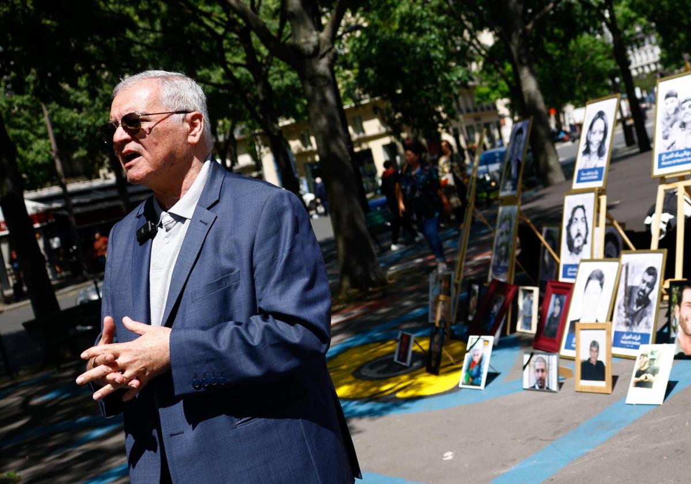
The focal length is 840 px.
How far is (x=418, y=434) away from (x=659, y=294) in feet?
7.12

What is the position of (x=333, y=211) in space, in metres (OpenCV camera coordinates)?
(-0.18, -0.46, 12.54)

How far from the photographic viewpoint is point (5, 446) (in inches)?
333

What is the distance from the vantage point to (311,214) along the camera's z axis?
138ft

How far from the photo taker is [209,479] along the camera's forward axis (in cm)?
237

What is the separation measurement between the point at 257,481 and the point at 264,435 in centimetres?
13

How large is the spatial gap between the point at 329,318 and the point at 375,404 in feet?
15.0

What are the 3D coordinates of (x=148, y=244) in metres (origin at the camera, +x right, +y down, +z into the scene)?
(-0.62, 0.01, 2.64)

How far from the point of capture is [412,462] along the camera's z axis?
17.3 feet

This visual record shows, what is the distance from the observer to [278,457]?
93.8 inches

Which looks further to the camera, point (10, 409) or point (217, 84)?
point (217, 84)

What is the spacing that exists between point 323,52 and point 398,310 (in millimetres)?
3909

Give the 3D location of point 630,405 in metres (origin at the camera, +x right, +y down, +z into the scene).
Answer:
(1.86, 1.06, 5.48)

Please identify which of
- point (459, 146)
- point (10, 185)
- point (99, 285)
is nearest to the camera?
point (10, 185)

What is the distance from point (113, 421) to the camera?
8.45 meters

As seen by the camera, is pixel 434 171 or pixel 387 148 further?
pixel 387 148

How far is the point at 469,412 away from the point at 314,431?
3780 mm

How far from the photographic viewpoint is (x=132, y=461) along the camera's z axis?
2543 millimetres

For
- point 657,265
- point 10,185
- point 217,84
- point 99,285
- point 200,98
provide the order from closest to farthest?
point 200,98, point 657,265, point 10,185, point 217,84, point 99,285

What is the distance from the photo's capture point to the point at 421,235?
19875 mm

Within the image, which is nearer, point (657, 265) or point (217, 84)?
point (657, 265)

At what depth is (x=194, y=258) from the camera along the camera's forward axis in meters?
2.42

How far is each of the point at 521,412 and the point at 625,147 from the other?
35.7 m
